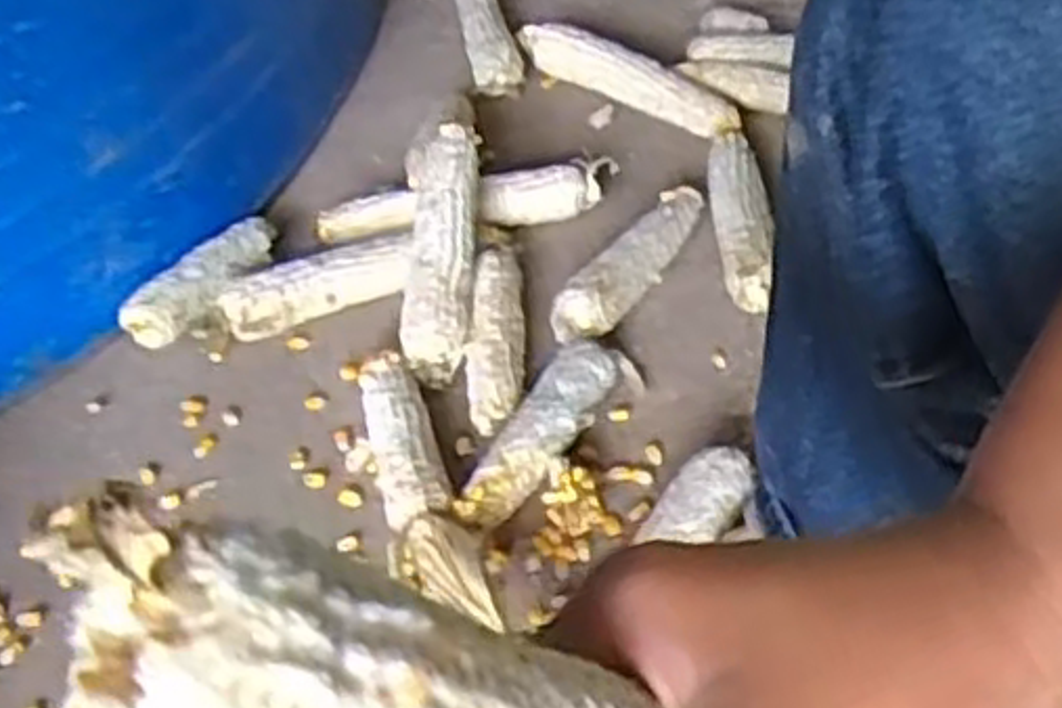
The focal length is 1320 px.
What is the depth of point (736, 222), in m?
0.894
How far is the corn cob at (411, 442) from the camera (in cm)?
76.8
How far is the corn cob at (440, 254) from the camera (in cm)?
83.9
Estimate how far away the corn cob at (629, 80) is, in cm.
100.8
